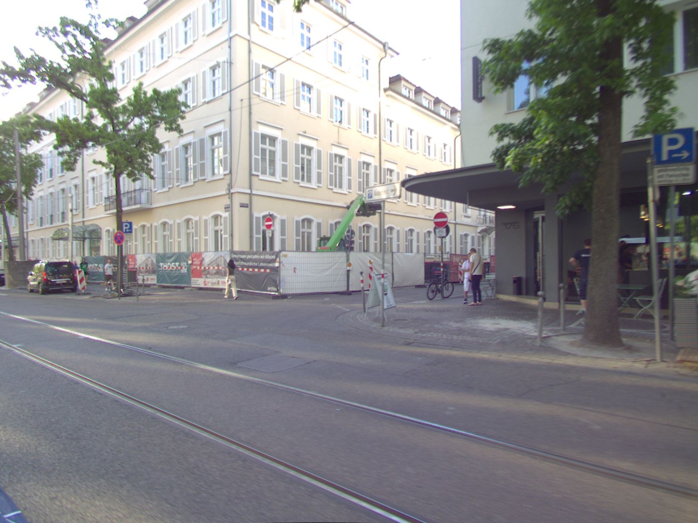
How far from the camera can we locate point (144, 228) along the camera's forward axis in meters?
27.1

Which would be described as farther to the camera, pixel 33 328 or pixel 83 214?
pixel 83 214

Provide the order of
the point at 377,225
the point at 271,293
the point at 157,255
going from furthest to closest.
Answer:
the point at 377,225, the point at 157,255, the point at 271,293

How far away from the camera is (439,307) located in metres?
13.8

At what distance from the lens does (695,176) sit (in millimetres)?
7682

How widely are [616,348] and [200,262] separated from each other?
18.8 meters

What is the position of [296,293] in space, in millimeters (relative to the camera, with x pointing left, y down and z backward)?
(2231, 1331, -18449)

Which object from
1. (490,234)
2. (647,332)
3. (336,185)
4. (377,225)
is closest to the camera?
(647,332)

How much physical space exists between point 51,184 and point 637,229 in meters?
43.4

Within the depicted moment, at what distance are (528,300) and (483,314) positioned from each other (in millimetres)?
2381

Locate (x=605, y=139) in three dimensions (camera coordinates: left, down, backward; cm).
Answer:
(-420, -196, -743)

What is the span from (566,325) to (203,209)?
61.2ft

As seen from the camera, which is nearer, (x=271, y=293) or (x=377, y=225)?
(x=271, y=293)

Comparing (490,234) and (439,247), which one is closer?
(439,247)

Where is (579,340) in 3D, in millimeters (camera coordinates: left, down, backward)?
(-4078, 1364, -7985)

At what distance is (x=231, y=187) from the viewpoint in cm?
2104

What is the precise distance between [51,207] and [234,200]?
1096 inches

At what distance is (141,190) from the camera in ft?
90.1

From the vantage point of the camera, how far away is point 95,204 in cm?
3146

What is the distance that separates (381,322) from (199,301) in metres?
9.75

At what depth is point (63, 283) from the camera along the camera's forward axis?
911 inches

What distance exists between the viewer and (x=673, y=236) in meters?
10.8

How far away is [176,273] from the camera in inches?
912
